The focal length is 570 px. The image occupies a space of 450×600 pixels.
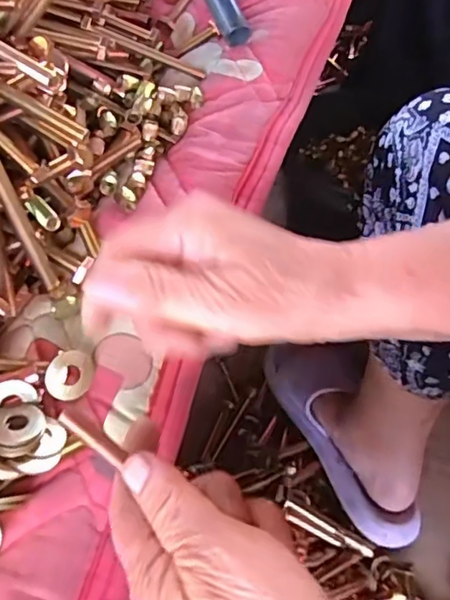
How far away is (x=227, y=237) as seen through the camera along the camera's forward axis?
23.3 centimetres

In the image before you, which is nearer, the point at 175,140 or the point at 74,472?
the point at 74,472

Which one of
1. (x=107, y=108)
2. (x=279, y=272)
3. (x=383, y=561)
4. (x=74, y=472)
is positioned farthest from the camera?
(x=383, y=561)

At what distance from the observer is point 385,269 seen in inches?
9.80

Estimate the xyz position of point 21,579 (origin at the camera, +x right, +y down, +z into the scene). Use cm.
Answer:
(-8.7, 11.2, 27.1)

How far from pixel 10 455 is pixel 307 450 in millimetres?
471

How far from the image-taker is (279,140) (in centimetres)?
39.0

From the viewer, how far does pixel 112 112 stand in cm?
39.5

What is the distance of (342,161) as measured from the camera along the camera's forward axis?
844mm

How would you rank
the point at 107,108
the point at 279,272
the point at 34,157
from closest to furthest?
the point at 279,272 → the point at 34,157 → the point at 107,108

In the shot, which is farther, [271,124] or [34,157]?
[271,124]

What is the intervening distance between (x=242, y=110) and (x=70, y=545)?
0.285m

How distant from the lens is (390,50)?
75.8 cm

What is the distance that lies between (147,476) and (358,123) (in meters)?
0.728

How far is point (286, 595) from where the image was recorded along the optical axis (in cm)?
21.0

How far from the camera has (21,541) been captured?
0.279m

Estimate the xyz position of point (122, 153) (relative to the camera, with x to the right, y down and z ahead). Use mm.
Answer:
(-67, -97, 357)

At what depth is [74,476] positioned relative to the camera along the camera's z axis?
0.293 m

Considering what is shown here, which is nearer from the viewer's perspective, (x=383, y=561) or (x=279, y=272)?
(x=279, y=272)

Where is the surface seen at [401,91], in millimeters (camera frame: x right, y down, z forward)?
(257, -307, 792)

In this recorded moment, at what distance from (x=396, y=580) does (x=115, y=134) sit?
54.0cm

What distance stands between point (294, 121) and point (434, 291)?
0.212 m

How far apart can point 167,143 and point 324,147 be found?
1.652 ft
